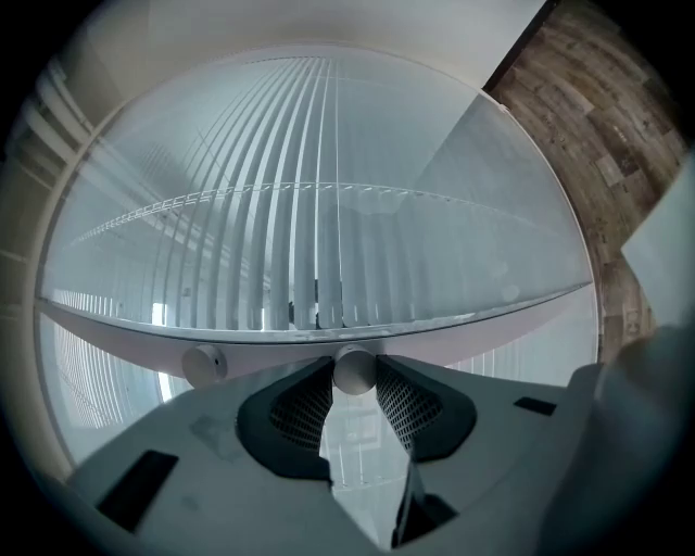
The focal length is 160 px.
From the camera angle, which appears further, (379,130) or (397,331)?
(379,130)

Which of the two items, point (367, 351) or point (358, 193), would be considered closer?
point (367, 351)

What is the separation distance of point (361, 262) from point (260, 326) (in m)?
0.104

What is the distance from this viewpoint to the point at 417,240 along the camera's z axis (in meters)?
0.161

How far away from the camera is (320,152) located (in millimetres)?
170

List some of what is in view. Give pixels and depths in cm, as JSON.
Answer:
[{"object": "small white round knob", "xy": [356, 370], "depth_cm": 10.4}]

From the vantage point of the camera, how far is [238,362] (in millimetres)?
98

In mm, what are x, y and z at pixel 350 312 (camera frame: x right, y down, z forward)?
(0, 29, 137)

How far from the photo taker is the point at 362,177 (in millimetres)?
169

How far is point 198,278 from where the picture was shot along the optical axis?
0.122 metres

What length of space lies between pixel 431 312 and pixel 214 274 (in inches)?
8.20

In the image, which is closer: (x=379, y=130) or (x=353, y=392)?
(x=353, y=392)

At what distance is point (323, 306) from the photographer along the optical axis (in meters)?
0.136

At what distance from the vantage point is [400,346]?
4.77 inches

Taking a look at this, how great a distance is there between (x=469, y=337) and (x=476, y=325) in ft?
0.047

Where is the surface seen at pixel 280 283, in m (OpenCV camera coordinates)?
(-0.060, 0.005, 0.135)

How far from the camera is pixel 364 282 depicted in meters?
0.144

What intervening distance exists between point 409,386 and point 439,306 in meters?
0.105
